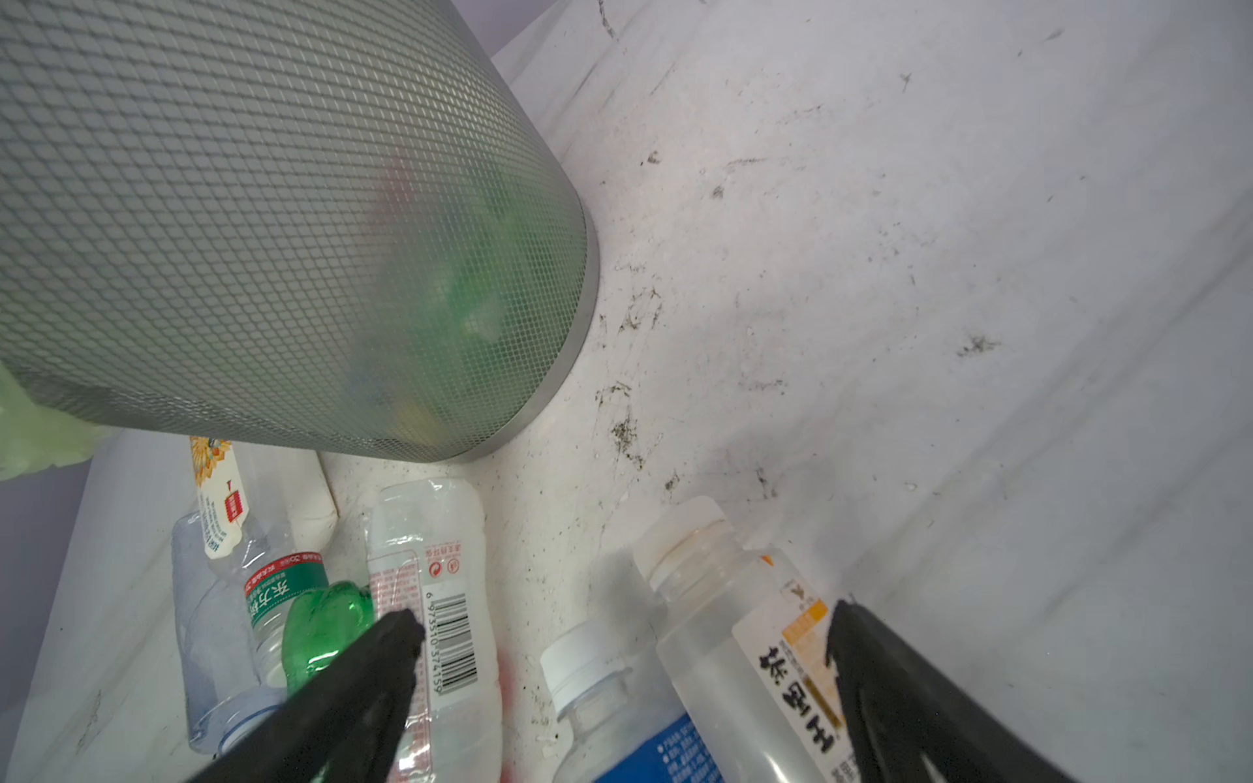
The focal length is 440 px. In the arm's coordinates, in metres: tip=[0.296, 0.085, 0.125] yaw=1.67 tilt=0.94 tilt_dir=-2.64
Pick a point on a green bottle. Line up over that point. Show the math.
Green bottle: at (333, 613)
Where the gripper would land: (707, 612)
Gap right in the image ≈ -0.193 m
Gap up in the image ≈ -0.009 m
Image right, in the arm's axes = (cos(yaw), sin(yaw)) = (cos(1.67), sin(1.67)) = (-0.099, 0.995)
Image up, in the arm's axes = (-sin(yaw), cos(yaw)) = (-0.995, -0.099)
Move = gap right * image right + gap up * image up = -0.193 * (-0.099, 0.995) + (-0.009) * (-0.995, -0.099) = (0.028, -0.191) m
New position = tip + move = (0.296, 0.085) + (0.028, -0.191) = (0.324, -0.106) m
Distance to move = sqrt(0.028^2 + (-0.191)^2) = 0.193 m
Lined up to begin with (within 0.02 m)? 0.193 >= 0.02, so no
